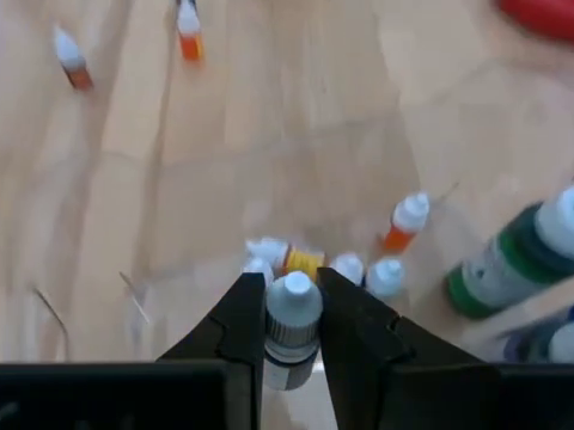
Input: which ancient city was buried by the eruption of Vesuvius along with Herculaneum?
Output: Pompeii
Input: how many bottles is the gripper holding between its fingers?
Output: One bottle
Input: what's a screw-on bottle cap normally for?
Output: Sealing the bottle so it doesn't leak
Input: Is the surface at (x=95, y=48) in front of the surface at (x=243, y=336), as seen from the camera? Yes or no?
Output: No
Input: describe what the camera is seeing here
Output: A black gripper holds a small white-capped bottle above a wooden surface, with several other small bottles scattered around and larger dark ones on the right.
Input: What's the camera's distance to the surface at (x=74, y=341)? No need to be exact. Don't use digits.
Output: Eight inches
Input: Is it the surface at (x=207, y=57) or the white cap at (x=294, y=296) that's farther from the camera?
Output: The surface at (x=207, y=57)
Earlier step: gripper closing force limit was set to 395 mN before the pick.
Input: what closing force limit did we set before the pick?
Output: The closing force limit was set to 395 mN.
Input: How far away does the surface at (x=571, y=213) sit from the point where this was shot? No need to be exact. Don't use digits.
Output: Six inches
